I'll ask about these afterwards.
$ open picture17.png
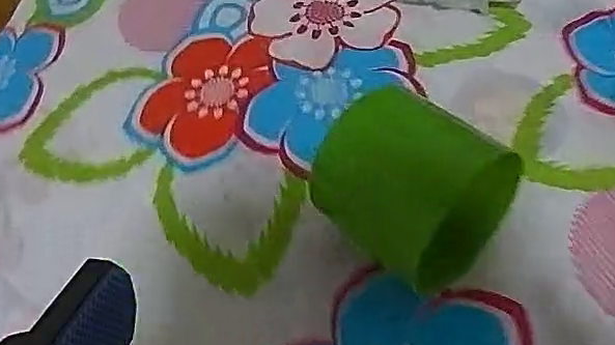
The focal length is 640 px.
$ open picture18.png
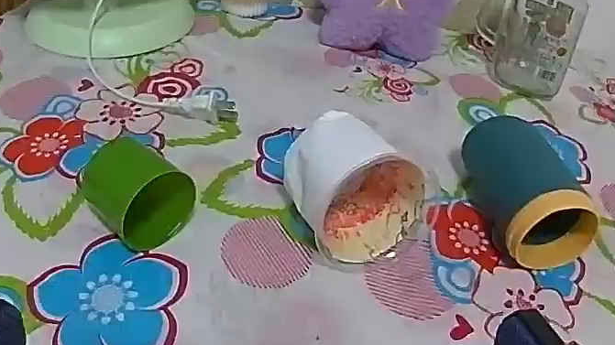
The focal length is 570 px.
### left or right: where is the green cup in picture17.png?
Right.

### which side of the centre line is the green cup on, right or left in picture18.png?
Left.

